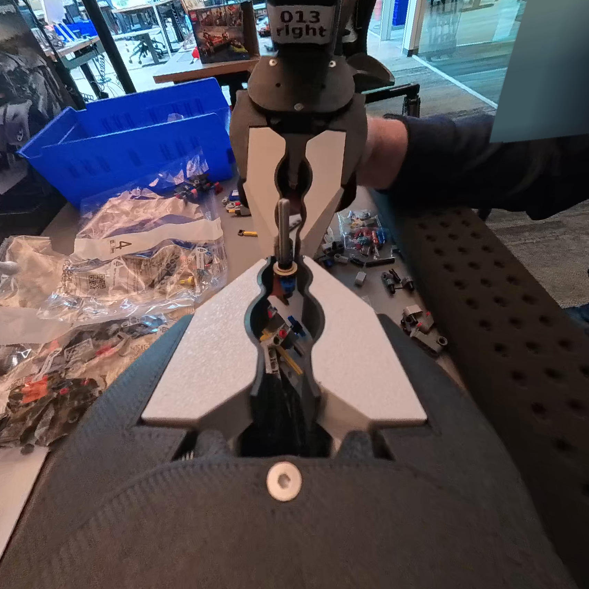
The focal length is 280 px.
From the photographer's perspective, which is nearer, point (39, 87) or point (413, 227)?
point (413, 227)

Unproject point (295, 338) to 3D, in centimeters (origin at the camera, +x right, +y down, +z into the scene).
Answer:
(0.0, 3.3, 21.3)

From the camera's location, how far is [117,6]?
12.466 feet

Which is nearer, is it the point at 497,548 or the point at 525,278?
the point at 497,548

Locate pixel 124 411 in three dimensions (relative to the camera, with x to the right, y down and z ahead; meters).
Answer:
(-0.040, 0.027, 0.064)

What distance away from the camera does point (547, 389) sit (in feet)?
0.628

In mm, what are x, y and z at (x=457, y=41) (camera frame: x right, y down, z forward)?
(2011, -3126, 3425)

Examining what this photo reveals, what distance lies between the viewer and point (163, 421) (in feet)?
0.206

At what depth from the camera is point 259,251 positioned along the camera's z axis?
0.341 m

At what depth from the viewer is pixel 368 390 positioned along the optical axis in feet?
0.230

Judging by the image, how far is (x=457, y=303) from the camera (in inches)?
9.52

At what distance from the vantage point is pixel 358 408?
0.066 meters

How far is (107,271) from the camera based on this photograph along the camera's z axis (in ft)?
1.012

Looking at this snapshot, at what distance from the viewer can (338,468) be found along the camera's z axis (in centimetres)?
5.2

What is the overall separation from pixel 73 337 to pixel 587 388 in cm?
41.7

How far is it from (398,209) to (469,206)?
0.259ft

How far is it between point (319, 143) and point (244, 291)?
0.126 meters

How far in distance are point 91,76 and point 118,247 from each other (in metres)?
3.819

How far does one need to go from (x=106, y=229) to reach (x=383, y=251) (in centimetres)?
35.5

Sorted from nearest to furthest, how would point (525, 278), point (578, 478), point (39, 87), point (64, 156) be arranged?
1. point (578, 478)
2. point (525, 278)
3. point (64, 156)
4. point (39, 87)

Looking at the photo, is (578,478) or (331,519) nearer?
(331,519)

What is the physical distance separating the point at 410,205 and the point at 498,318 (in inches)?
6.39

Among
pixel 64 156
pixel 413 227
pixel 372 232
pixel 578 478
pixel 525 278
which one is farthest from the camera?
pixel 64 156
